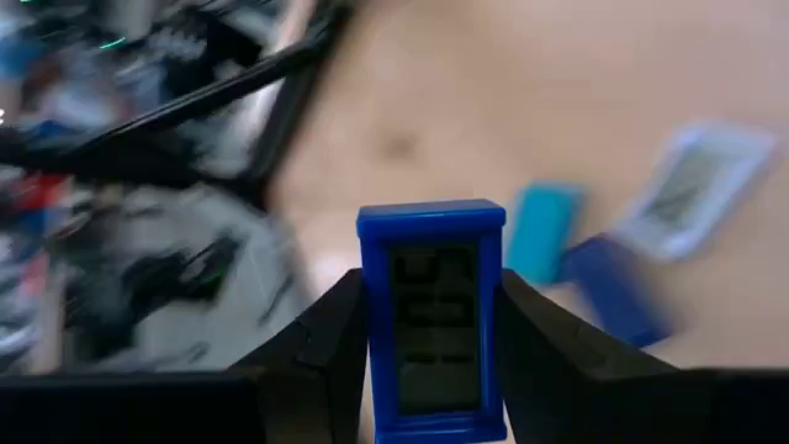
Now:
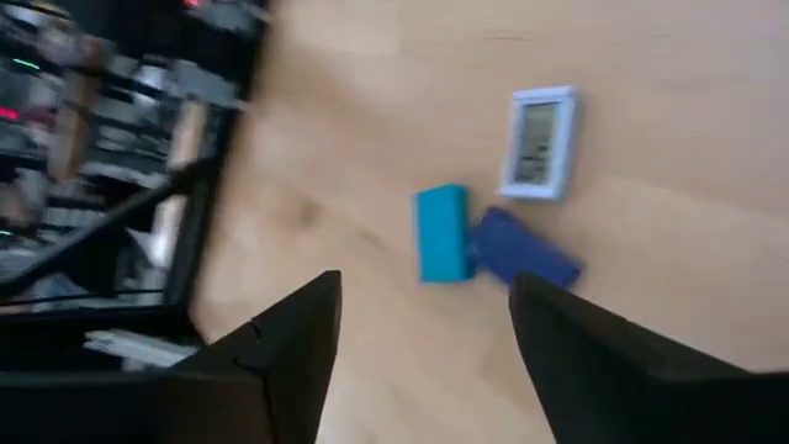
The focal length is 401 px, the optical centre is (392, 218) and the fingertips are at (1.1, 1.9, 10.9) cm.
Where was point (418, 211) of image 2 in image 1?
[520, 209]
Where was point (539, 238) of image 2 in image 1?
[635, 289]
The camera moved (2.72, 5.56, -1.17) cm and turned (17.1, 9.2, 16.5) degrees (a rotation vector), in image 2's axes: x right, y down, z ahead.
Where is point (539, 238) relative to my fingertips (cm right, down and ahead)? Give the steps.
Same point in image 1: (635, 289)
Lens distortion: small
Corrected for the turn = (635, 289) rotated by (-17.1, -9.2, -16.5) degrees = (595, 344)
Parallax in y = 344 - 238 = 106 px
Pixels from centre = 344 - 218 = 126 px
Depth = (focal length × move down - pixels from centre × move ahead) / parallax = (401 × 5.56 - 126 × (-1.17)) / 106 = (2229.56 - (-147.42)) / 106 = 2376.98 / 106 = 22.4 cm
Right of the camera = (x - centre x) × depth / focal length = (539 - 392) × 22.4 / 401 = 8.2 cm
Down from the camera = (y - centre y) × depth / focal length = (238 - 218) × 22.4 / 401 = 1.1 cm
From the fingertips = (right, down, depth) - fingertips = (8.2, 1.1, 22.4) - (1.1, 1.9, 10.9) = (7.1, -0.8, 11.5) cm
Between the fingers? no
